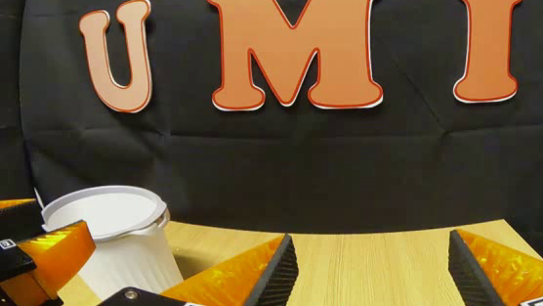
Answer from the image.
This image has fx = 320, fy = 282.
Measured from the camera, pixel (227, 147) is 71.0 centimeters away.
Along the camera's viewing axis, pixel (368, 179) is 65.9 centimeters out.
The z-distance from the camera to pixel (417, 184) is 63.8 centimeters.
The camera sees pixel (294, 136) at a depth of 65.7 centimeters.
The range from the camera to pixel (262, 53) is 59.3 centimeters.
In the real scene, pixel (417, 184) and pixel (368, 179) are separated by 11.2 centimeters, point to point.
